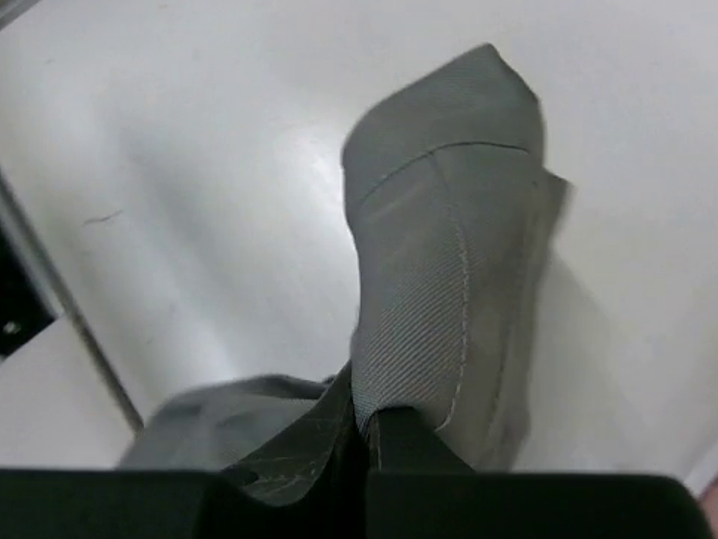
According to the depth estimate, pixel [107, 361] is 588 millimeters from the camera.
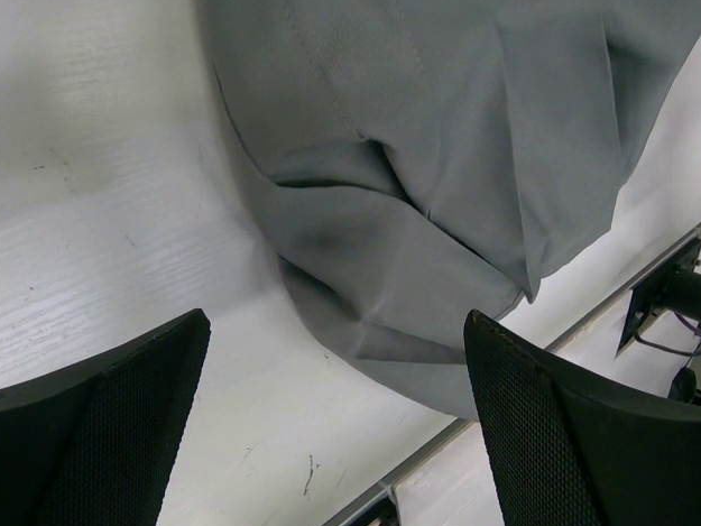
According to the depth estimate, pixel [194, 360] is 135 millimeters from the camera.
